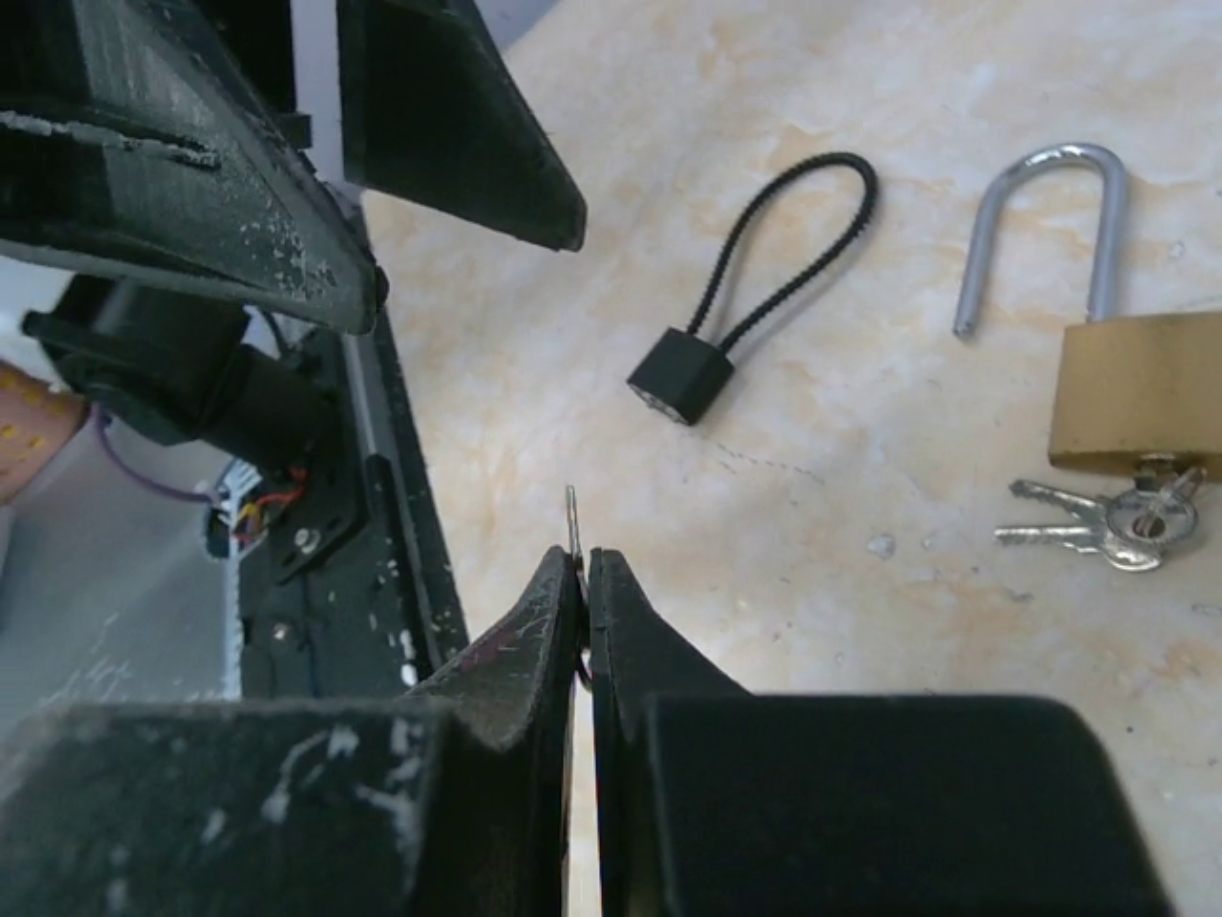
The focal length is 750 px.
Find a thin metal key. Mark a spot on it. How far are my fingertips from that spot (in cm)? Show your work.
Where the fingertips would meet: at (592, 566), depth ≈ 14.9 cm
Thin metal key: at (1093, 535), depth ≈ 20.8 cm
Ahead = object depth - fingertip depth = 20.8 - 14.9 = 5.9 cm
Right of the fingertips ≈ 13.9 cm
Down from the fingertips ≈ 0.0 cm
Straight-line distance = √(ahead² + right² + down²) = √(5.9² + 13.9² + 0.0²) = 15.1 cm
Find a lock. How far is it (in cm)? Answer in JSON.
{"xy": [1138, 383], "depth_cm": 20.5}
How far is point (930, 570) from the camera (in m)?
0.231
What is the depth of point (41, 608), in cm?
59.4
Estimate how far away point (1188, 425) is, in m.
0.193
